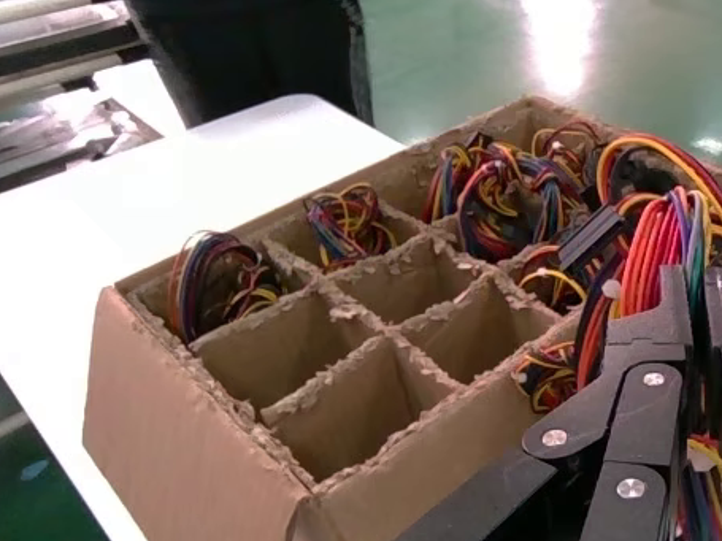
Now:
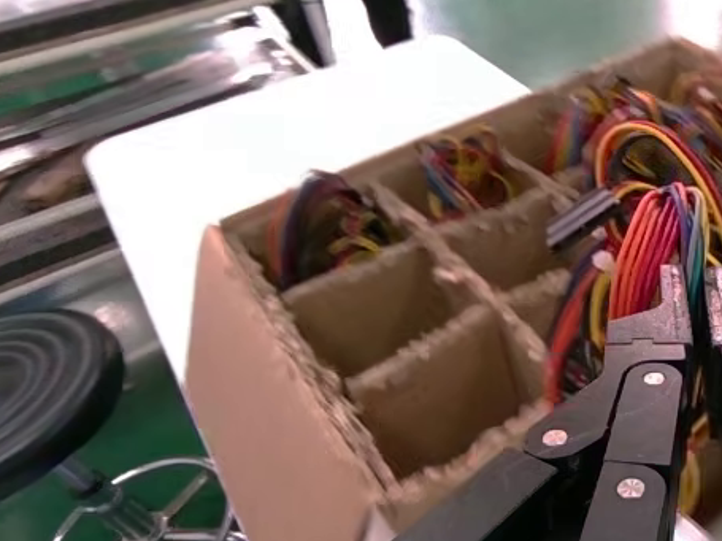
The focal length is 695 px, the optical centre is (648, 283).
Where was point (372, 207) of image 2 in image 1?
[264, 260]
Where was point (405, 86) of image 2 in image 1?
[274, 148]
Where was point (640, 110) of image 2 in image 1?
[502, 162]
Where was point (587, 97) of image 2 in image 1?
[456, 153]
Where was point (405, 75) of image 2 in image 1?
[273, 136]
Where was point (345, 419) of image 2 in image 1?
[265, 438]
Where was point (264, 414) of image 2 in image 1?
[183, 449]
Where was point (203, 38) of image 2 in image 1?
[33, 103]
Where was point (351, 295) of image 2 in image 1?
[253, 339]
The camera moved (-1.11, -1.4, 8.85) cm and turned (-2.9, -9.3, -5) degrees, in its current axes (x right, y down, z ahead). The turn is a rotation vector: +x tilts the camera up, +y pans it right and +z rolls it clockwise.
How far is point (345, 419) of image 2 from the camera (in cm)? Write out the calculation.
Match in image 1: (265, 438)
Lens distortion: small
Without the rotation = (265, 438) rotated by (2.9, 9.3, 5) degrees = (394, 365)
Shift in y = 365 − 419 = -54 px
Pixels from centre = 365 − 283 = 82 px
Depth = (focal length × move down − pixels from centre × move ahead) / shift = (695 × (-1.4) − 82 × 8.85) / (-54) = (-973 − 725.7) / (-54) = -1698.7 / (-54) = 31.5 cm
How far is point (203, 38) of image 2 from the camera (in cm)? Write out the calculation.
Match in image 1: (33, 103)
Lens distortion: too large to triangulate
Estimated depth ≈ 198.3 cm
